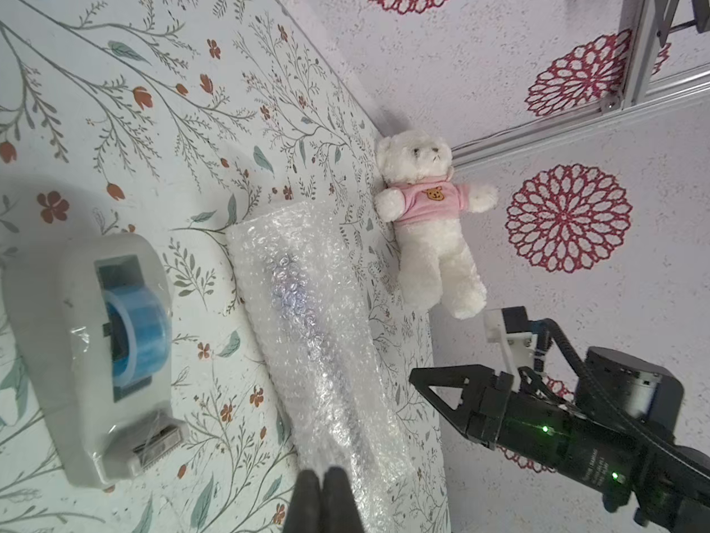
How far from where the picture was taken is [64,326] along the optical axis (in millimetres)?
153

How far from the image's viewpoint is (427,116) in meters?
0.753

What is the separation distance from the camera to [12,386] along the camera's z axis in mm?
160

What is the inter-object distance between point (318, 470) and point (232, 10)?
39.5cm

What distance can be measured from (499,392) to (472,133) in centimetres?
60.1

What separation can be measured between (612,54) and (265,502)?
797 mm

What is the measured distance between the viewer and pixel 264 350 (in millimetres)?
305

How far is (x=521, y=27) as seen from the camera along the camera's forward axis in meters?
0.585

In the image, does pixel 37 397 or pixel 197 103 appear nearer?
pixel 37 397

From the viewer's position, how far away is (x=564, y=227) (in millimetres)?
789

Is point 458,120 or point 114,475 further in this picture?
point 458,120

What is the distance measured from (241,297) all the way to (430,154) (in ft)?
1.464

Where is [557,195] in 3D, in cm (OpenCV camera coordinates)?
(40.7, -13.4, 80.6)

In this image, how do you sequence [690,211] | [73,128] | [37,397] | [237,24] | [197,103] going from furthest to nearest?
[690,211]
[237,24]
[197,103]
[73,128]
[37,397]

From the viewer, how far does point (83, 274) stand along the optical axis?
0.160 meters

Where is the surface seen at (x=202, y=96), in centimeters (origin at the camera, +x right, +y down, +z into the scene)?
(-12.4, -12.9, 29.8)

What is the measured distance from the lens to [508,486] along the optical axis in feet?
2.457

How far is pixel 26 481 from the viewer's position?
158 millimetres

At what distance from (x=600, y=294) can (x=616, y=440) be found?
47.0 centimetres

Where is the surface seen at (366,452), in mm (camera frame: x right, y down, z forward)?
(9, 157, 337)

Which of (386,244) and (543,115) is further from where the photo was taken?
(543,115)

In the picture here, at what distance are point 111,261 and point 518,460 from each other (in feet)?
2.627

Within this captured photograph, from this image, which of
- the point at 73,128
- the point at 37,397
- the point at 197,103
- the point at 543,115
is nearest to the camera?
the point at 37,397
